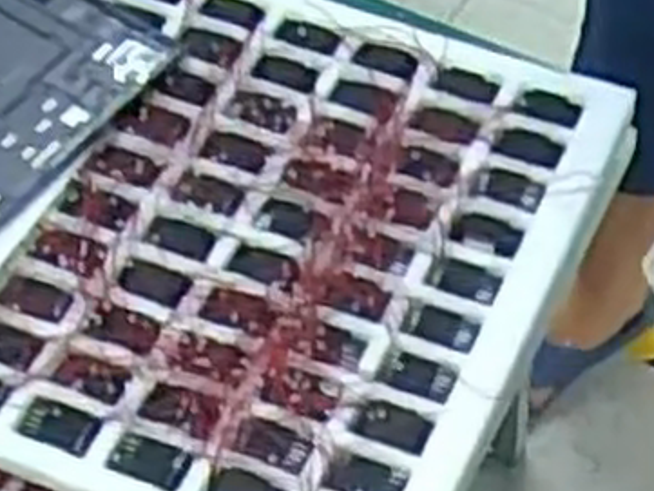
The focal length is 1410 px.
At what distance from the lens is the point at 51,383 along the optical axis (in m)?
0.798

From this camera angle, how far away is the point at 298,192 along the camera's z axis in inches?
34.17

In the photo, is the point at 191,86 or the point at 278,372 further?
the point at 191,86

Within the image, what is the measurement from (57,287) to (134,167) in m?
0.095

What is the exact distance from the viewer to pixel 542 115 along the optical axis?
0.887 meters

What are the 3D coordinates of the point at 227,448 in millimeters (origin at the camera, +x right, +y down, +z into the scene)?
(-54, 110, 768)

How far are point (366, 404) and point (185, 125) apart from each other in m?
0.238

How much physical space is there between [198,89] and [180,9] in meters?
0.068

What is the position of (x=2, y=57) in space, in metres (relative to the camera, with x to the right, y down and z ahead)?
(-0.205, -0.119, 0.945)

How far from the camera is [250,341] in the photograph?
0.806 metres

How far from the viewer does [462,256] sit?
839mm

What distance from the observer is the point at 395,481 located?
0.749m

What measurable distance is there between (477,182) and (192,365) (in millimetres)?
206

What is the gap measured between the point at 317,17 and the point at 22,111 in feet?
0.654

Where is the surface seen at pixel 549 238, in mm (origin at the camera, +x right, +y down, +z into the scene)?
(130, -5, 821)

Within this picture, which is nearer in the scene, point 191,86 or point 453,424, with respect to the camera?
point 453,424

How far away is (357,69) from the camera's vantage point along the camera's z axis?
921 mm

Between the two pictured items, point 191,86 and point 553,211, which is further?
point 191,86

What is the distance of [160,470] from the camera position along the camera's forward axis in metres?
0.765

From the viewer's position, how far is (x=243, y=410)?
2.551 ft

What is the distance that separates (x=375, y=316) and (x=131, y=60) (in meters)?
0.250
